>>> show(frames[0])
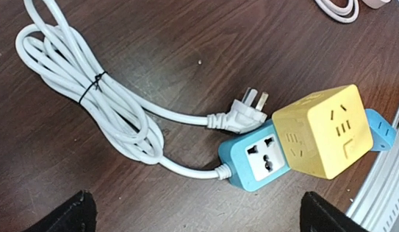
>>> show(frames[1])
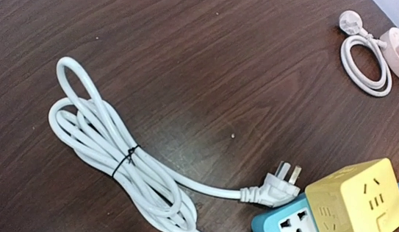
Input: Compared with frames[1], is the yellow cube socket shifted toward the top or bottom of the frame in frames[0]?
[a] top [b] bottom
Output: a
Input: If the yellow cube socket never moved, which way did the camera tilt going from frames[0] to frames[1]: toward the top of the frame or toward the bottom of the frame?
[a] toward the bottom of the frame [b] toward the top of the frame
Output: b
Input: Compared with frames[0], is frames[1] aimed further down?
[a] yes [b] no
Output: b
